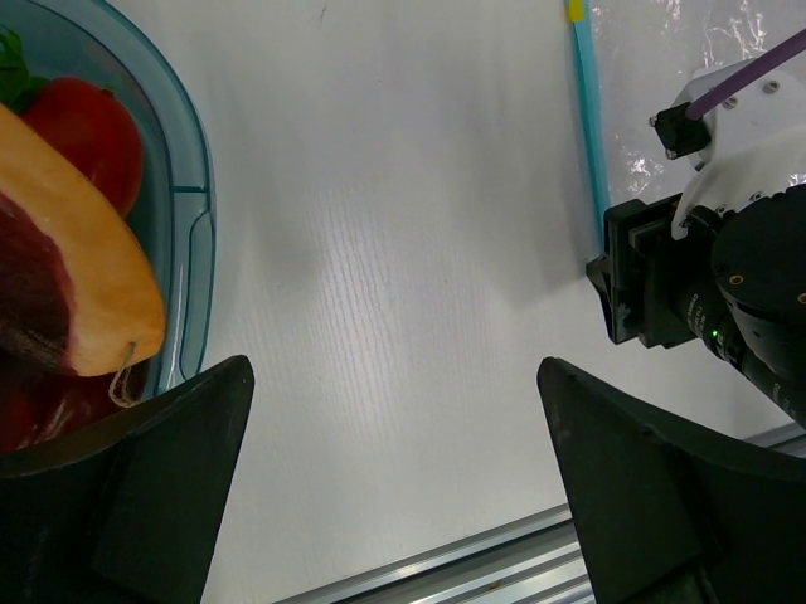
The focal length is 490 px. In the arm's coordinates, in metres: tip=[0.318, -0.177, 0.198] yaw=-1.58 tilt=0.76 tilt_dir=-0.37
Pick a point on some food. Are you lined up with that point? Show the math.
Food: at (73, 113)
Where the gripper would land if it went straight down: (311, 290)
Gap right in the image ≈ -0.115 m
Gap up in the image ≈ 0.092 m
Image right, in the arm's axes = (cos(yaw), sin(yaw)) = (cos(-1.58), sin(-1.58)) = (-0.009, -1.000)
Image up, in the arm's axes = (-sin(yaw), cos(yaw)) = (1.000, -0.009)
Move = gap right * image right + gap up * image up = -0.115 * (-0.009, -1.000) + 0.092 * (1.000, -0.009) = (0.093, 0.114) m
Goal = tip + move = (0.318, -0.177) + (0.093, 0.114) = (0.411, -0.063) m
Distance to move = sqrt(0.093^2 + 0.114^2) = 0.147 m
Lined up (within 0.02 m)? 0.147 >= 0.02, so no
